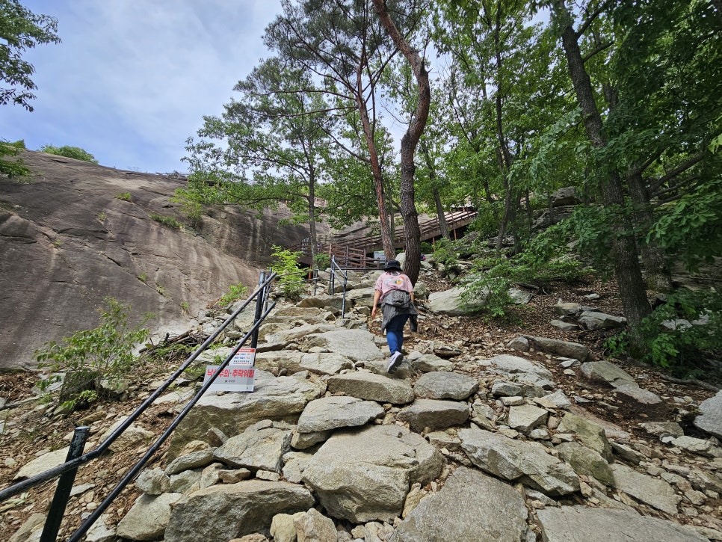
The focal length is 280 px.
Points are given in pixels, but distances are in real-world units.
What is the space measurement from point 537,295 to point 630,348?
11.5 ft

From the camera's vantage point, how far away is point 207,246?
14180 millimetres

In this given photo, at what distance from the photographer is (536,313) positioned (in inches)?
271

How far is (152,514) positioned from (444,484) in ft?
7.24

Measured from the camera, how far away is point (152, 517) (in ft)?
6.87

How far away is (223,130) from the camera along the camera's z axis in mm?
12711

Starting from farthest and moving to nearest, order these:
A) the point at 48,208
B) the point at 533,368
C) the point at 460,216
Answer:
the point at 460,216 > the point at 48,208 > the point at 533,368

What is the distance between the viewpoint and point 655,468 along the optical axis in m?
2.49

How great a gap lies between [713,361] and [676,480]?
3821 millimetres

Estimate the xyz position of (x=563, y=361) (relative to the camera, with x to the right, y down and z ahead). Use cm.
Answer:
(319, 143, 446)

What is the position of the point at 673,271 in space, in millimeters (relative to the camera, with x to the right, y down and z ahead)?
(8582, 0, 7746)

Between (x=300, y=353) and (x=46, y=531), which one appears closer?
(x=46, y=531)

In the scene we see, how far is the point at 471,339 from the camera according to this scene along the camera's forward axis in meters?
5.33

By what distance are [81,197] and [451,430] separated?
16132 mm

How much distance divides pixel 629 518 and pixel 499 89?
33.0ft

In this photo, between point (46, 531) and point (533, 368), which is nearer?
point (46, 531)

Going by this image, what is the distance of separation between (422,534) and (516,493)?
800 millimetres

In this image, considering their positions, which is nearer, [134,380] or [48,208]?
[134,380]

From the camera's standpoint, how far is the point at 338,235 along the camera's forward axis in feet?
83.7

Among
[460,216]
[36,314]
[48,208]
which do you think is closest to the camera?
[36,314]

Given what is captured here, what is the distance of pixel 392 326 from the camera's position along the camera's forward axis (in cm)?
397

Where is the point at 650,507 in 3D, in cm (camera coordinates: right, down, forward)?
(218, 178, 212)

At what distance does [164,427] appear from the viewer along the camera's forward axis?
3289mm
